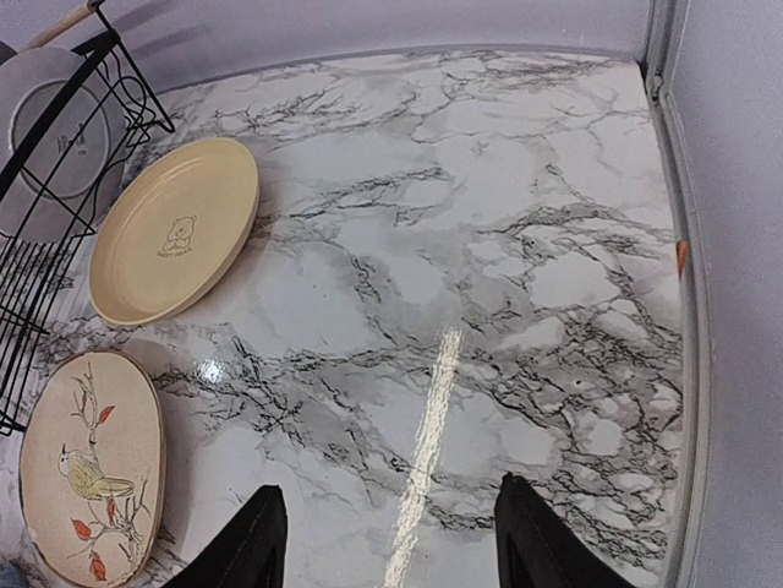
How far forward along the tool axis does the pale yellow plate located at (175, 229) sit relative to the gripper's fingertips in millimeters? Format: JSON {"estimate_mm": 288}
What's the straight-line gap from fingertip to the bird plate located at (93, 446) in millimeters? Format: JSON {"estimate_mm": 302}
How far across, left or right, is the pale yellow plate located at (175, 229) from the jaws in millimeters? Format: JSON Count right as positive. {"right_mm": -195}
